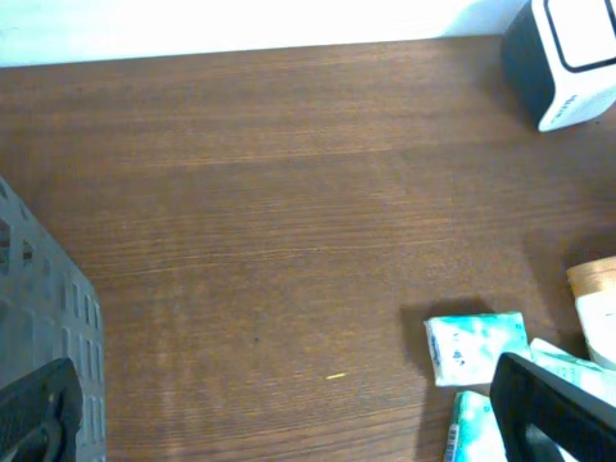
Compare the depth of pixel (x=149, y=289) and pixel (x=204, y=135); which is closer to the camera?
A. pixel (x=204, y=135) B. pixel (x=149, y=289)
B
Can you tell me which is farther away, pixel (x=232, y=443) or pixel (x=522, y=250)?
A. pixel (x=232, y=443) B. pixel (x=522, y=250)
B
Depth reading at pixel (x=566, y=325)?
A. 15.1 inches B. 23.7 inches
A
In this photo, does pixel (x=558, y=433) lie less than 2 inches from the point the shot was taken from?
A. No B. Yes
A
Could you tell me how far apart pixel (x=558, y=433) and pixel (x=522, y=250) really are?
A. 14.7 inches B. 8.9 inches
A
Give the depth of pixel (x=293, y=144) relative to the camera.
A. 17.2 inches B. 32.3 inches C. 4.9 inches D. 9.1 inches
A
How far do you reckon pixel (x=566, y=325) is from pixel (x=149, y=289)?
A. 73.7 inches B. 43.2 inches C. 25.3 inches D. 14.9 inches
D
